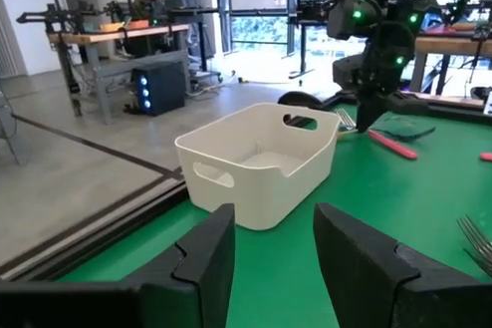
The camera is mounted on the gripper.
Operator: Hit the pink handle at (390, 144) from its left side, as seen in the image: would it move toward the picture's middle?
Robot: no
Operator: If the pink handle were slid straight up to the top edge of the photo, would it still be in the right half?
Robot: yes
